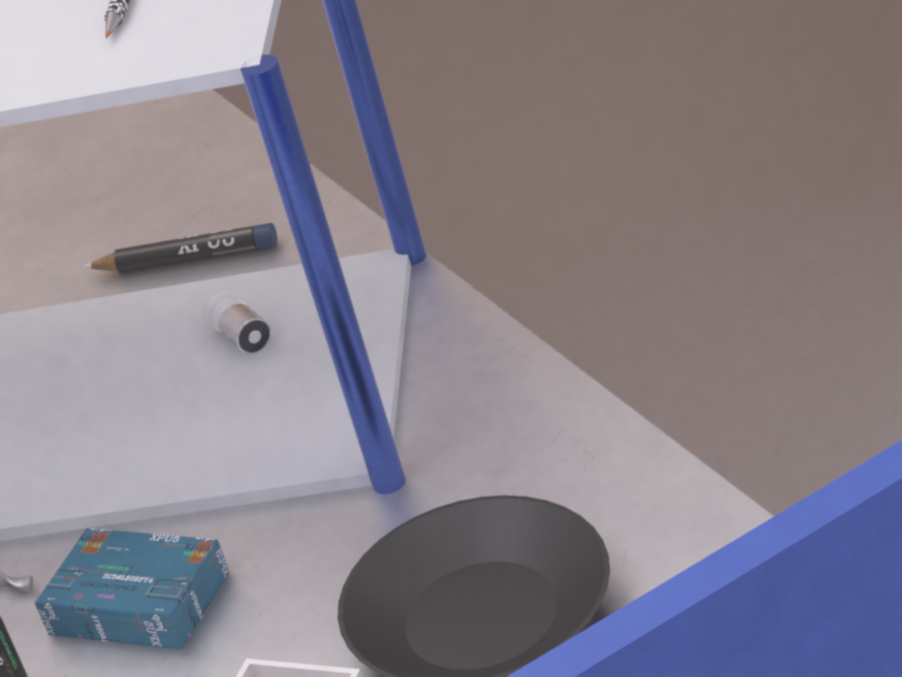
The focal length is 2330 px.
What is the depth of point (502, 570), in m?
1.338
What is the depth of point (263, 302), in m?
1.612
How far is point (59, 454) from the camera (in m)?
1.520
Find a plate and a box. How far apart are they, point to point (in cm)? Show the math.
Plate: at (474, 589), depth ≈ 133.0 cm
Box: at (132, 588), depth ≈ 136.2 cm
Difference across the image ≈ 19.9 cm
Depth difference = 136.2 − 133.0 = 3.2 cm
Distance = √(difference across the image² + depth difference²) = √(19.9² + 3.2²) = 20.2 cm
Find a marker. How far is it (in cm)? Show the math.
Position in the image: (188, 249)
Edge pixels: (83, 267), (276, 234)
Size in pixels = √((276 − 83)² + (267 − 234)²) = 196 px
Physical size ≈ 14.8 cm
Distance = focal length × physical size / size in pixels = 2330 × 14.8 / 196 = 175.9 cm
